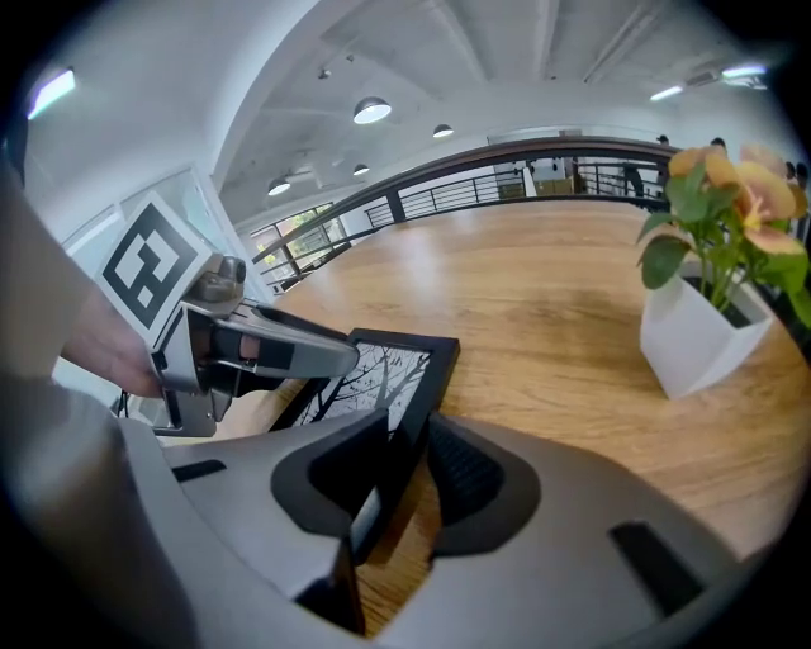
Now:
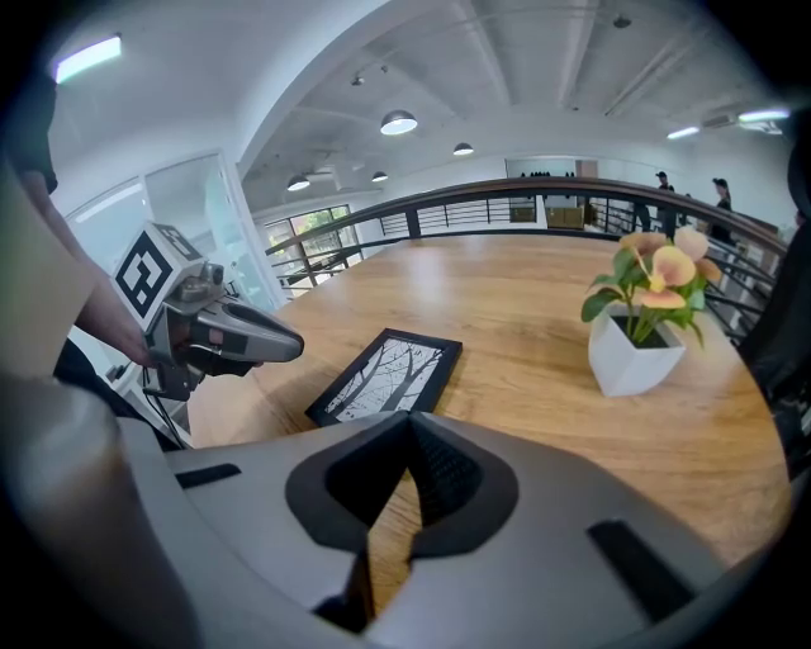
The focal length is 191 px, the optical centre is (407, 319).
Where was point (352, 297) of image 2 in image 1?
[327, 293]
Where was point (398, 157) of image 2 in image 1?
[377, 147]
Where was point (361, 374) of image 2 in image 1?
[319, 399]
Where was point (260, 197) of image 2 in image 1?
[241, 206]
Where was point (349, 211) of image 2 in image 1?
[332, 205]
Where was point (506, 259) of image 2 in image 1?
[503, 227]
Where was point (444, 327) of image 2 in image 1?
[433, 318]
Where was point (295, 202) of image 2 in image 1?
[278, 206]
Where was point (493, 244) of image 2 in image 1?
[486, 215]
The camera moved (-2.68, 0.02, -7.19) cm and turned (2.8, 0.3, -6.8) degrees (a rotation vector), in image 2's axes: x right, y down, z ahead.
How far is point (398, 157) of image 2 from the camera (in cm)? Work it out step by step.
Same point in image 1: (377, 147)
Lens distortion: too large to triangulate
Depth by eye ≈ 450.2 cm
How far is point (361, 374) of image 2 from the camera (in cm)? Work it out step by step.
Same point in image 1: (319, 399)
Lens distortion: too large to triangulate
Depth by eye ≈ 21.1 cm
